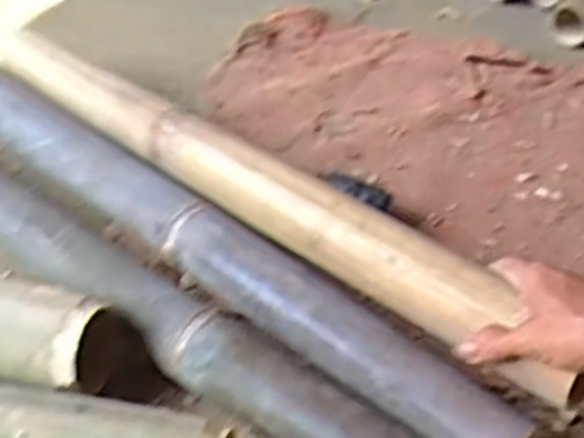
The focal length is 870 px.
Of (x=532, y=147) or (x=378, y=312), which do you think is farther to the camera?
(x=532, y=147)

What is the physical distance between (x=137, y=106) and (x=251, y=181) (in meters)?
0.144

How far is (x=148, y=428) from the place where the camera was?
535 mm

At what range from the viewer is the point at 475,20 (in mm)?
1036

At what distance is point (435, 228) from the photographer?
2.463 ft

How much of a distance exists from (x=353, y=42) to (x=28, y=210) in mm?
447

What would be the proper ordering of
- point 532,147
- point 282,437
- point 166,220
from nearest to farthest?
point 282,437, point 166,220, point 532,147

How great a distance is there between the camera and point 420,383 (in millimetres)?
579

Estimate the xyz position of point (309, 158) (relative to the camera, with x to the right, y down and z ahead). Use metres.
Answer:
(0.016, -0.058, 0.830)

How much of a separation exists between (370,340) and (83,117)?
1.180 feet

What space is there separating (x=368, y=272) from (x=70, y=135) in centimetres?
31.4

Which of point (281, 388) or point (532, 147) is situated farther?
point (532, 147)

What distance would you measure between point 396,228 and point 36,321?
0.256 m

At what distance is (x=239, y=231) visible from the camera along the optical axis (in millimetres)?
686

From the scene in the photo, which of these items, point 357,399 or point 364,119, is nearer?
point 357,399

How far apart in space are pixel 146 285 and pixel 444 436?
0.242 m

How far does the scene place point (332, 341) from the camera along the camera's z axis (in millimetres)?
616

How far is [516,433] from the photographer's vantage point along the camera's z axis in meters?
0.546

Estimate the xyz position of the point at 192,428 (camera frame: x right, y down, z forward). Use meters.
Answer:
(-0.063, 0.131, 0.546)

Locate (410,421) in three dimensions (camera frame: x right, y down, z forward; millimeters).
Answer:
(79, 135, 572)

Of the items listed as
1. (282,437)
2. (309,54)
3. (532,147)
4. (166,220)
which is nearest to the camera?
(282,437)

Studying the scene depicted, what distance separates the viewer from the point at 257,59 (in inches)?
37.36

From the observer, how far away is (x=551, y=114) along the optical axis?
879mm
